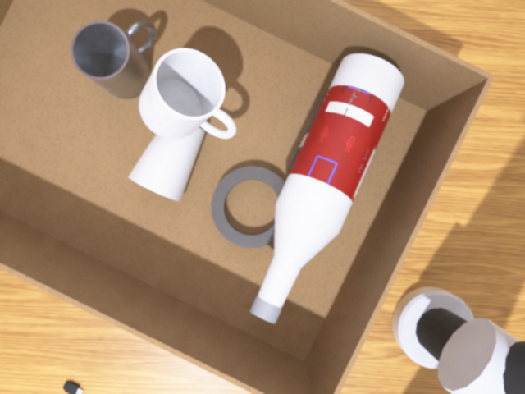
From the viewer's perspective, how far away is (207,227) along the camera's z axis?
0.616 metres

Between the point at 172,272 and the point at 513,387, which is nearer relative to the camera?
the point at 513,387

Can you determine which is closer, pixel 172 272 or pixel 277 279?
pixel 277 279

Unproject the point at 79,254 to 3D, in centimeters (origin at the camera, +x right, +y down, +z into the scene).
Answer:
(-24.8, 7.8, 60.0)

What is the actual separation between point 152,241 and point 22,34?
343mm

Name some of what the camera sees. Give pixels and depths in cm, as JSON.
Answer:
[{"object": "bottle", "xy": [328, 171], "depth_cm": 45.3}, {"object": "plug", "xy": [72, 387], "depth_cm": 61.1}]

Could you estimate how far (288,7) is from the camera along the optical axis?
1.682ft

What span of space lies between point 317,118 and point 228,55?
0.673ft

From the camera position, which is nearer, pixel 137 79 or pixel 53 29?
pixel 137 79

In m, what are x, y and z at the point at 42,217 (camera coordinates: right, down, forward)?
(-0.308, 0.029, 0.617)

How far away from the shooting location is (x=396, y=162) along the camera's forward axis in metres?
0.617

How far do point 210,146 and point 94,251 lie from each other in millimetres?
218

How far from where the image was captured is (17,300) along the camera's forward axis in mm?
619

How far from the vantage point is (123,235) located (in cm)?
61.6

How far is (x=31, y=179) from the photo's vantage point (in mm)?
617

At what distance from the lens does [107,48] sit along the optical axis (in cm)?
58.7

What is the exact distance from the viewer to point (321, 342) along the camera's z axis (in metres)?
0.576

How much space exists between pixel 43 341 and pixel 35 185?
0.219 metres
